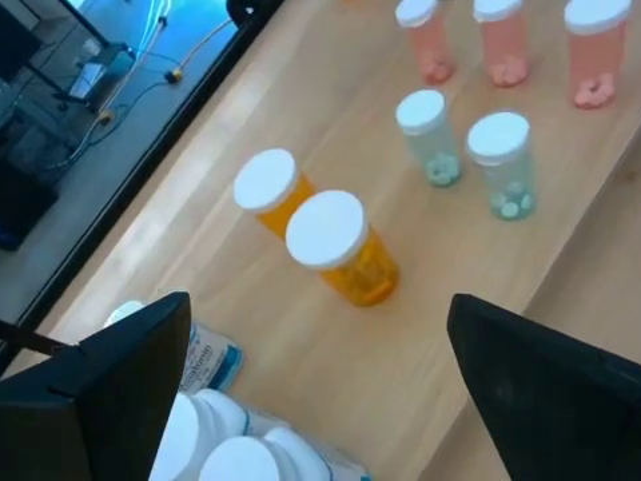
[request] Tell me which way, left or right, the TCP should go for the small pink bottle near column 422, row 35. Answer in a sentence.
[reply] Aligning the TCP with the small pink bottle near column 422, row 35 requires a shift to the right.
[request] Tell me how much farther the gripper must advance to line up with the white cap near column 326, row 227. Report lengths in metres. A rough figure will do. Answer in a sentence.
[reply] The approach depth from the fingertips to the white cap near column 326, row 227 is about 0.11 m.
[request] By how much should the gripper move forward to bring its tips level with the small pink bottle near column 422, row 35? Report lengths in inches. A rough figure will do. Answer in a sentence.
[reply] Measured along the approach axis, the fingertips are short of the small pink bottle near column 422, row 35 by 9 in.
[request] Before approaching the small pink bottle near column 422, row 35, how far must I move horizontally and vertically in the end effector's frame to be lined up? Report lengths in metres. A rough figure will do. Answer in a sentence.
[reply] To line the gripper up with the small pink bottle near column 422, row 35 in its own frame, it should move 0.09 m right and 0.09 m up.
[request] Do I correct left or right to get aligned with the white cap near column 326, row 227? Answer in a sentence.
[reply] Relative to the end effector, the white cap near column 326, row 227 falls on the right.
